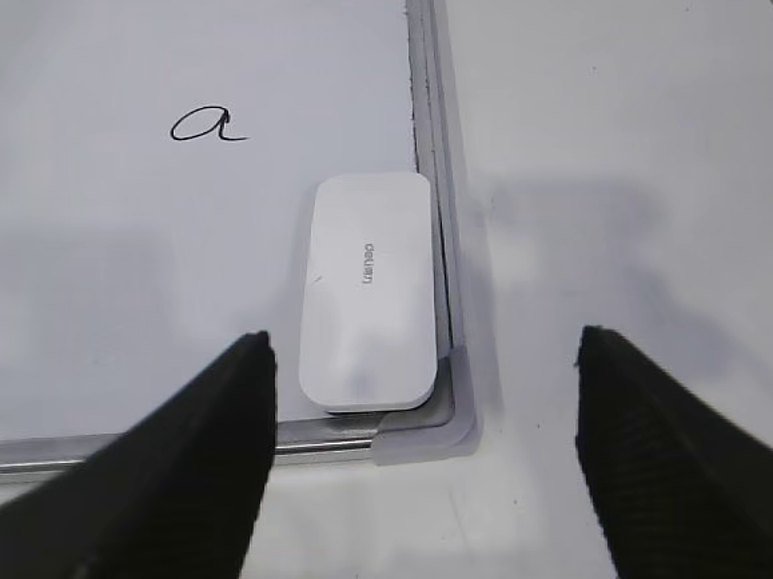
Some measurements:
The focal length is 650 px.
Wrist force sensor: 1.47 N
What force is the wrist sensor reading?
1.47 N

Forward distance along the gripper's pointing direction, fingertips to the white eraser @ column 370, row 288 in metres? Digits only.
0.176

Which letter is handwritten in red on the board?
The handwritten letter looks like an "a", but it is black, not red.

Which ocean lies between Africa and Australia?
The Indian Ocean

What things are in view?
A whiteboard with a grey frame, some handwriting, a white rounded block, a pale surface and two dark gripper fingers.

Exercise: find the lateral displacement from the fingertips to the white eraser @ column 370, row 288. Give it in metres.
left by 0.023

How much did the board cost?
Can't tell from the photo.

